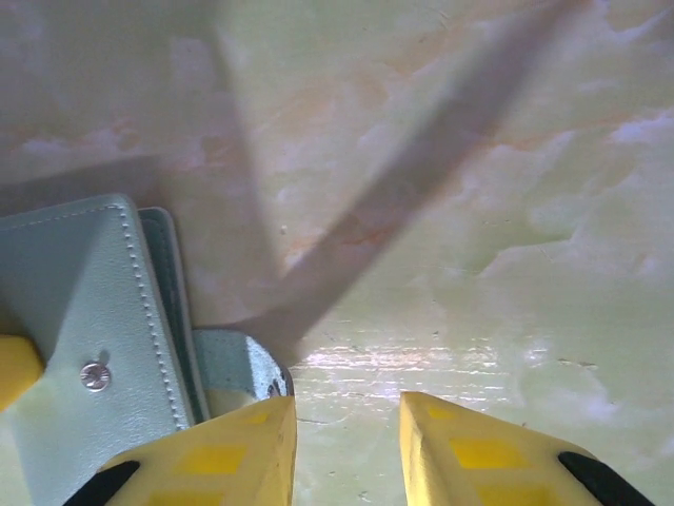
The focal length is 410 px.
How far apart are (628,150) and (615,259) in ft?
0.097

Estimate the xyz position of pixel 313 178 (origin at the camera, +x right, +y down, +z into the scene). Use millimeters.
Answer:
(-8, -22, 121)

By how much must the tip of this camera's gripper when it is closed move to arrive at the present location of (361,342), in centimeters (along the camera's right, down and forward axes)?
(0.5, -0.9, 3.6)

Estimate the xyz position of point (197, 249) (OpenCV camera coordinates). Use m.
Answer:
(-0.046, -0.001, 0.132)

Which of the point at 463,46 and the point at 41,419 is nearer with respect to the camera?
the point at 463,46

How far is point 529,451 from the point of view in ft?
0.211

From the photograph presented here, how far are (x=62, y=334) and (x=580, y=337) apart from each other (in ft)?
0.520

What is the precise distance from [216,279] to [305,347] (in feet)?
0.119

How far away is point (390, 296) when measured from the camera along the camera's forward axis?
0.409 feet

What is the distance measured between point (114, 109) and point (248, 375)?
0.312 ft

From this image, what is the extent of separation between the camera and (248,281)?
131 mm

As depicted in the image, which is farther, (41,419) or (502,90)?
(41,419)

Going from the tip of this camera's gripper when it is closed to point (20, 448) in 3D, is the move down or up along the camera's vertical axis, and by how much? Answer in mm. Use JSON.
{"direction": "down", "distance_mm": 31}

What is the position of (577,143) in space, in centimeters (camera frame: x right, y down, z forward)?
(6.3, -2.9, 10.8)

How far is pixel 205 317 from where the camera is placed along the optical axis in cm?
13.6

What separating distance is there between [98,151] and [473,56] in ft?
0.382

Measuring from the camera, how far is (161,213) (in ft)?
0.421

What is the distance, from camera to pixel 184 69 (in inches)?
4.73

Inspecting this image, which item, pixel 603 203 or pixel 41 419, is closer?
pixel 603 203

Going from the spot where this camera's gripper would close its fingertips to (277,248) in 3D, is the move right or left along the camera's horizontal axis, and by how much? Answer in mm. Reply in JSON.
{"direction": "left", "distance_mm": 21}

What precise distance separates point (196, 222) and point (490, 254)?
9.0 centimetres

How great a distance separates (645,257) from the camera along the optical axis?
0.364ft

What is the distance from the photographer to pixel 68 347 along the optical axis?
130 mm

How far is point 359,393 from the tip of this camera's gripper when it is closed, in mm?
42

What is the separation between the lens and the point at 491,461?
6.9 centimetres
